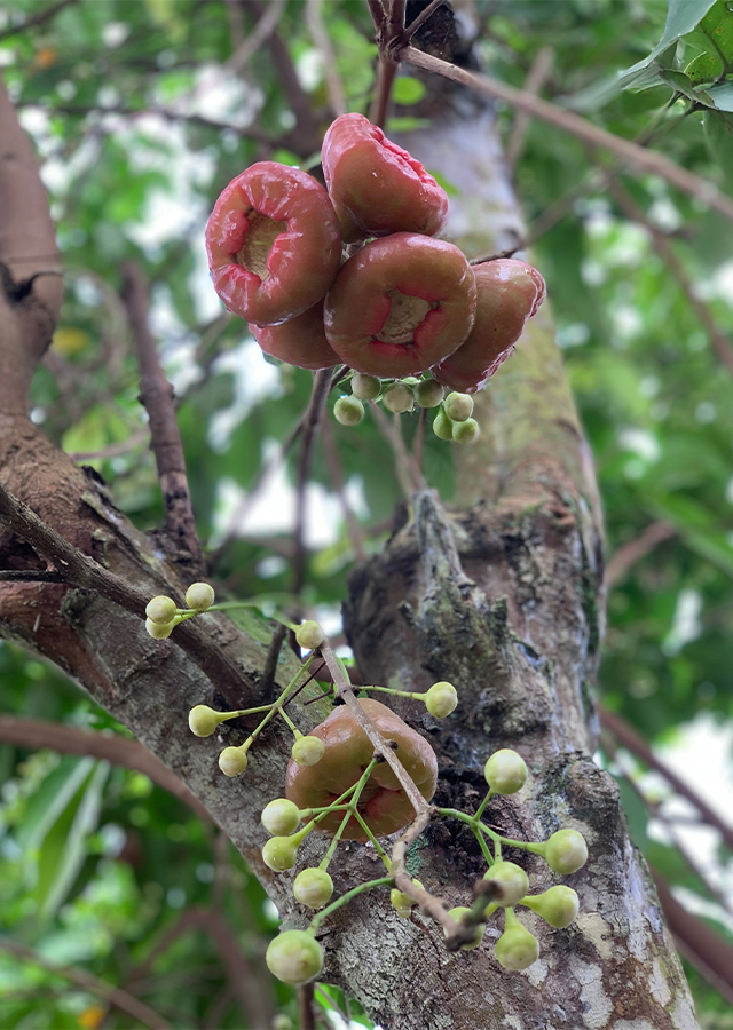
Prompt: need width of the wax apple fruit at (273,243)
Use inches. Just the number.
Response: 2.0

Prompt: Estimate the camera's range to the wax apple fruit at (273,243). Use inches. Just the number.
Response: 16.9

